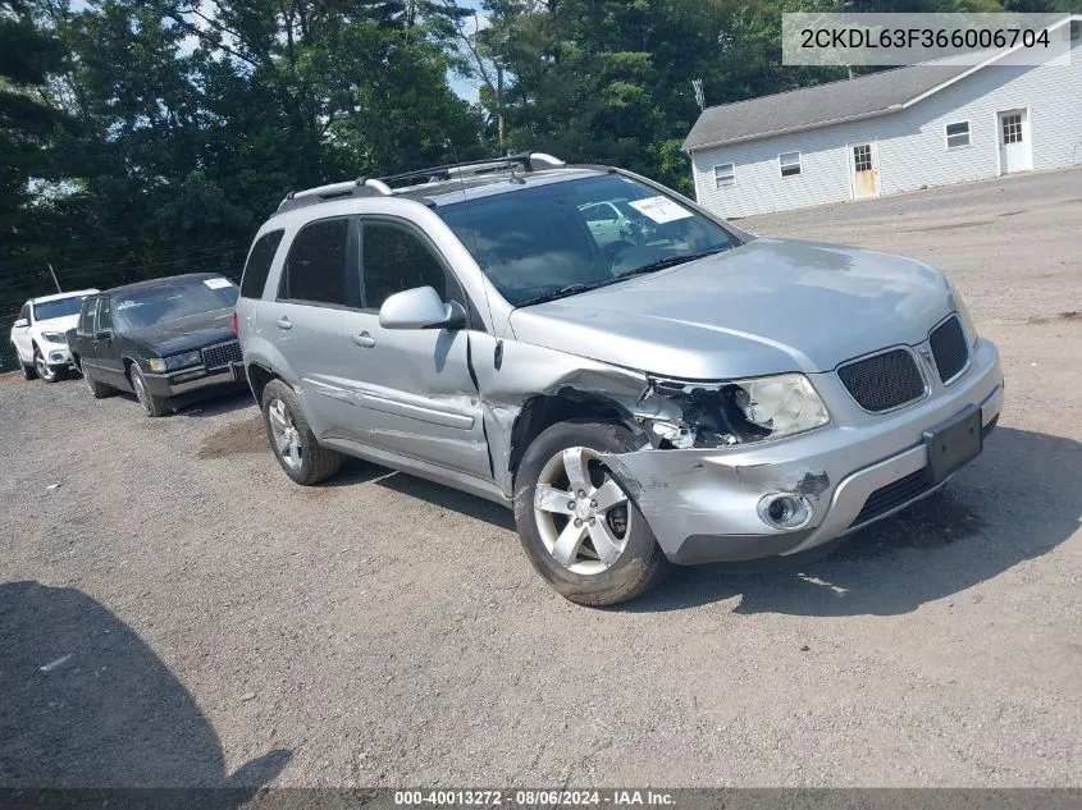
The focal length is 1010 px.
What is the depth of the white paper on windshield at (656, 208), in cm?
573.8
